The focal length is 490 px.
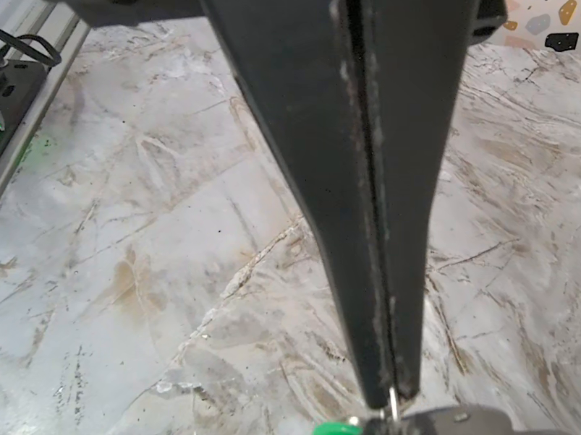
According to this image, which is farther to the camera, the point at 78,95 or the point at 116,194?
the point at 78,95

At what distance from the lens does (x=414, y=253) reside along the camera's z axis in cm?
8.5

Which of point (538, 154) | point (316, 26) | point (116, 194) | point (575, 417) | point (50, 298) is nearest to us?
point (316, 26)

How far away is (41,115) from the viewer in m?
0.480

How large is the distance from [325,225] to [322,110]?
0.018 meters

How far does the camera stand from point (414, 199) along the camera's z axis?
0.082 metres

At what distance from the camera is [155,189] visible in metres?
0.429

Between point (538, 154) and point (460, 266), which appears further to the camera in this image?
point (538, 154)

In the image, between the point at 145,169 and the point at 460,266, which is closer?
the point at 460,266

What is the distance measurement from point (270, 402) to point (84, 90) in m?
0.334

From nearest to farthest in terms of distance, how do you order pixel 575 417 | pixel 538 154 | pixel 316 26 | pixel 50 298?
1. pixel 316 26
2. pixel 575 417
3. pixel 50 298
4. pixel 538 154

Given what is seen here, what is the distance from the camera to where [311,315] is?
0.361m

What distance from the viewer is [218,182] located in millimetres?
436

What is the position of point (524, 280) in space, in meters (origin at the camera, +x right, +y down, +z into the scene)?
(0.197, 0.051, 0.383)

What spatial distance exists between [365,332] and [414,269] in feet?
0.045

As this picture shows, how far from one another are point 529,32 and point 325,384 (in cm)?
61.6

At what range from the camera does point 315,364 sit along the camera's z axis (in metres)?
0.340

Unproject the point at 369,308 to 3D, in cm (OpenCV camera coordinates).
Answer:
(1.5, 1.5, 8.7)

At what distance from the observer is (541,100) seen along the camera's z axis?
547 millimetres

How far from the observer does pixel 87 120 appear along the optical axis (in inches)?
18.80

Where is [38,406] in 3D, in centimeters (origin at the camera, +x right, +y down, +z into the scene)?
(-13.5, 9.7, 32.6)

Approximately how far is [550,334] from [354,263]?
1.112 ft

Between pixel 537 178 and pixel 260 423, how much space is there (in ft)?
1.106
